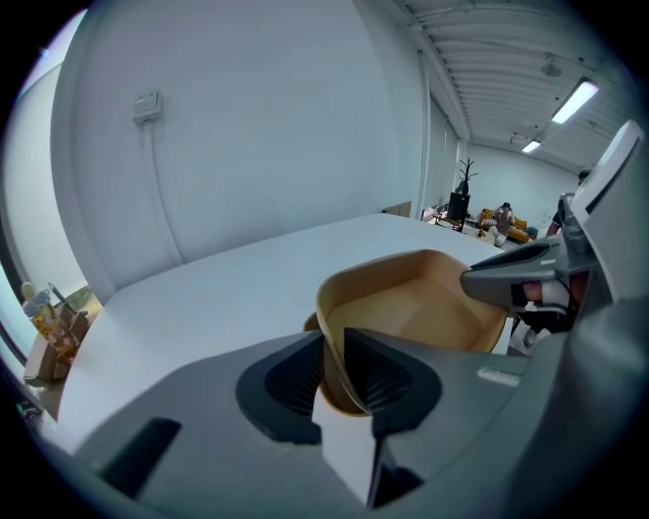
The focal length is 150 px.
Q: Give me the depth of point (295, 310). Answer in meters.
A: That's 0.243 meters.
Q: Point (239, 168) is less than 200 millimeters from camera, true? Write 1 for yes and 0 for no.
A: 0
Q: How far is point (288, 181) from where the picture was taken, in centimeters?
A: Its depth is about 53.9 centimeters.
